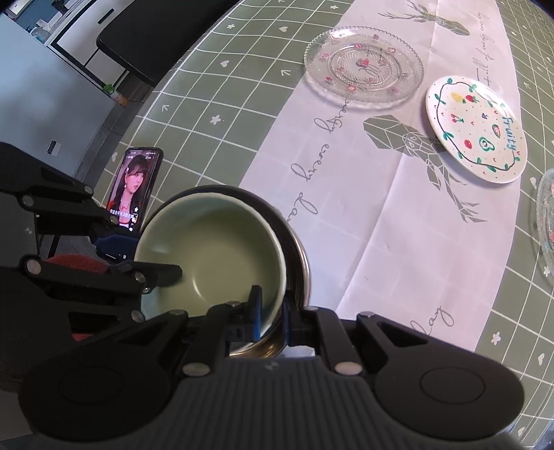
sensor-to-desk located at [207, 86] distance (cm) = 31.3
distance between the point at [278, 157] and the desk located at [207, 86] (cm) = 16.4
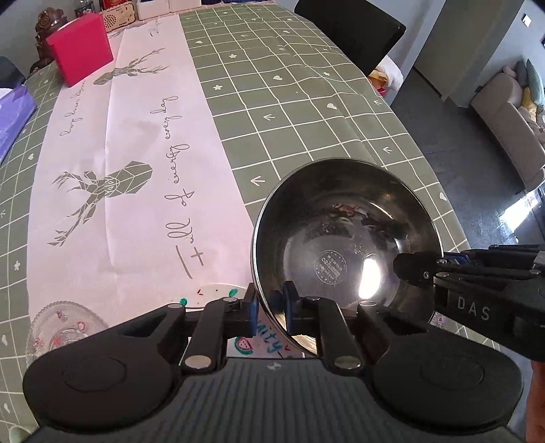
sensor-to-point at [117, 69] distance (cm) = 35.7
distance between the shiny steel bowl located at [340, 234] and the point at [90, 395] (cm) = 16.4
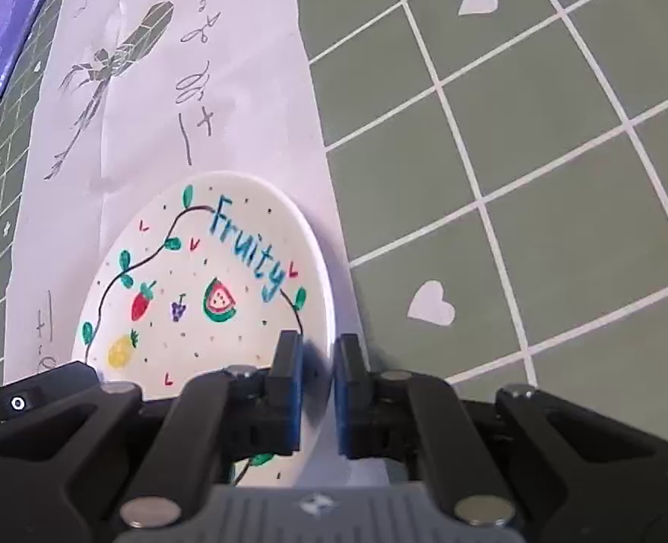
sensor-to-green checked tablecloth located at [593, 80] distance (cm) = 15.0
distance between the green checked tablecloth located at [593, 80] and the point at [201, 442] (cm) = 14.6
